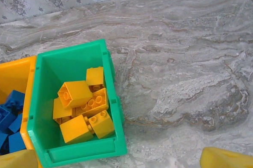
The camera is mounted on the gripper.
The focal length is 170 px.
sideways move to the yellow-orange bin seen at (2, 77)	Left 21.0 cm
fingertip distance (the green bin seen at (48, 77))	23.5 cm
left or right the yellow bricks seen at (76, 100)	Left
